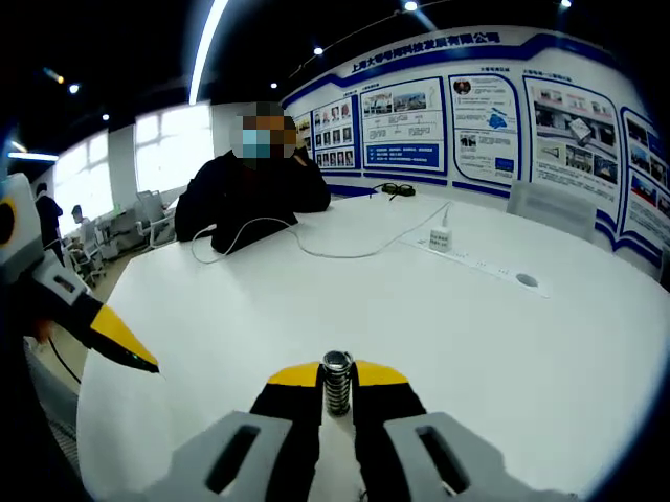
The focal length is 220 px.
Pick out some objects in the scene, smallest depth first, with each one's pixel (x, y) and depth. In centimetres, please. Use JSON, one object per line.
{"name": "white power strip", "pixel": [526, 280], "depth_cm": 25.3}
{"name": "white power adapter", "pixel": [441, 236], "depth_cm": 34.7}
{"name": "black glasses", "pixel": [394, 189], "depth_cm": 92.7}

